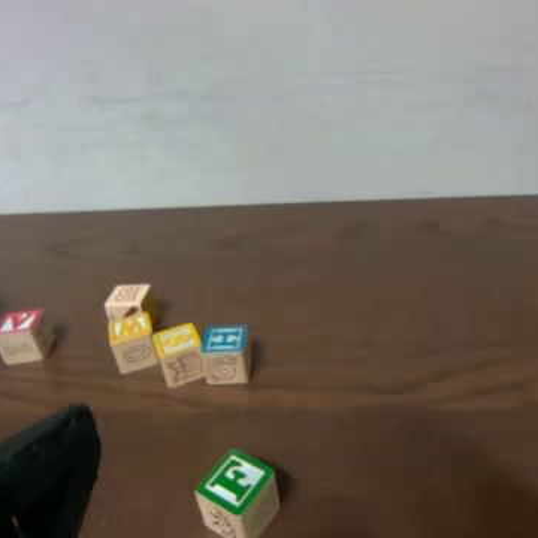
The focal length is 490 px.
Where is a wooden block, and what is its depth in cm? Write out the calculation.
Position in the image: (130, 329)
Opposite edges: (126, 318), (141, 369)
Size in pixels = sqrt((141 - 126)^2 + (369 - 318)^2) = 53 px
Physical size ≈ 3.9 cm
Depth = focal length * physical size / size in pixels = 490 * 3.9 / 53 = 36.1 cm
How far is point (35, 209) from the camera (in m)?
0.628
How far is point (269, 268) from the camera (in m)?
0.479
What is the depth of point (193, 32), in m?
0.514
